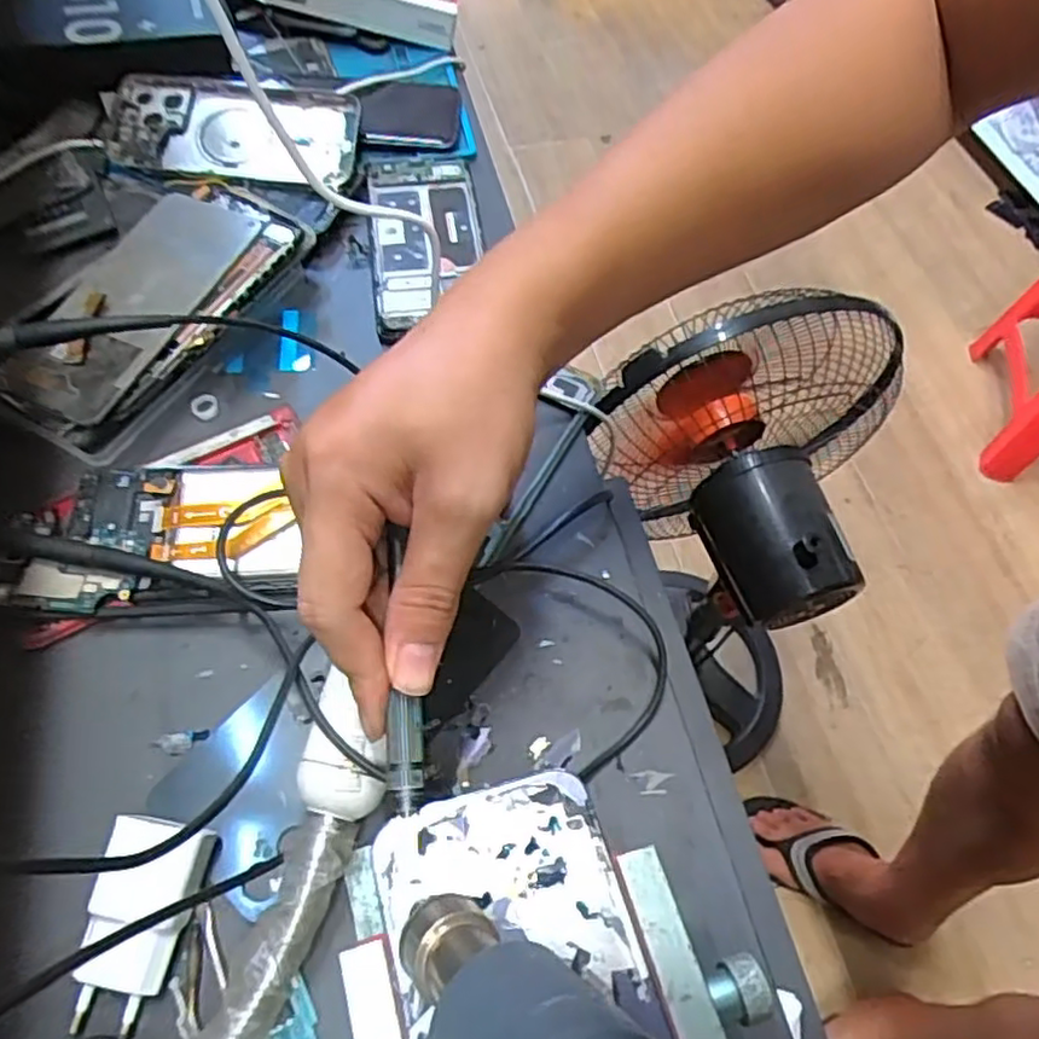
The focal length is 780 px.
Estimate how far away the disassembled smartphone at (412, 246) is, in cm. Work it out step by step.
Edge pixels: (384, 162), (394, 342)
Real size across the line of sight ≈ 11.7 cm
Size in the image = √((394 - 384)² + (342 - 162)²) = 180 px
Distance = focal length · real size / size in the image = 780 · 11.7 / 180 = 50.7 cm
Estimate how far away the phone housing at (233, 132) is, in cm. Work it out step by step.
Edge pixels: (108, 115), (357, 141)
Real size across the line of sight ≈ 17.2 cm
Size in the image = √((357 - 108)² + (141 - 115)²) = 250 px
Distance = focal length · real size / size in the image = 780 · 17.2 / 250 = 53.7 cm
